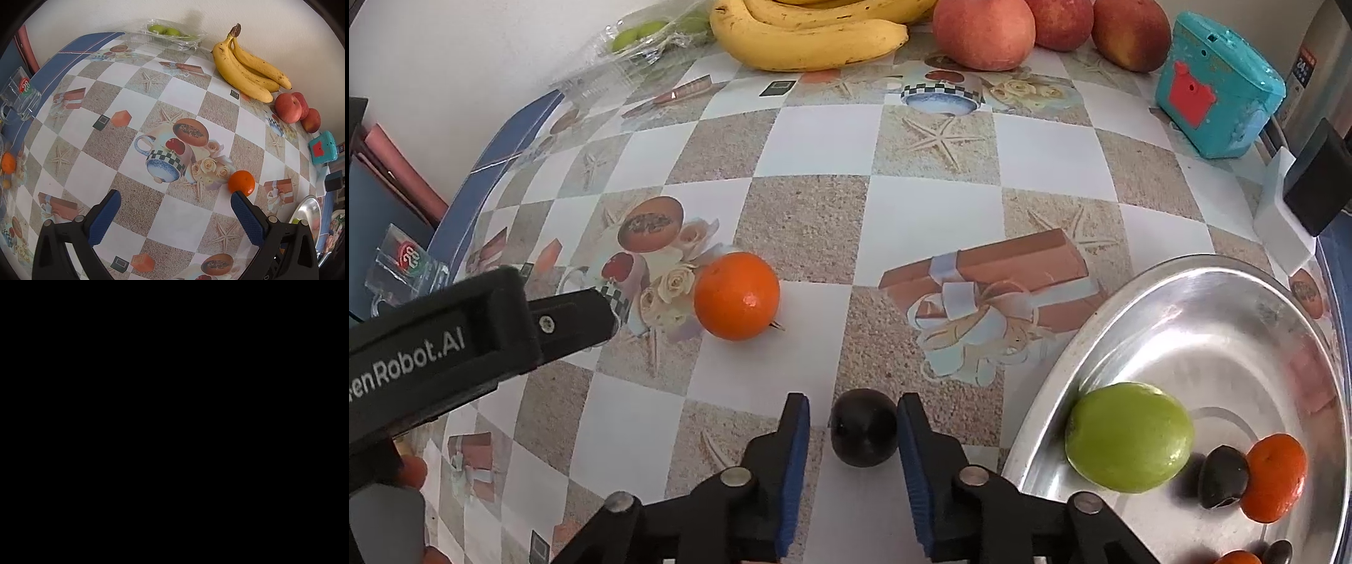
The estimated depth of the orange at (242, 182) from the camera is 14.1 cm.
Measured in 3D, the distance from the spot at (83, 86) to the orange at (242, 182) is 30.1 cm.
The camera's distance to the spot at (155, 142) comes out to 17.3 cm.
The 3D distance between the spot at (191, 115) and the spot at (155, 142) comes to 6.7 cm.
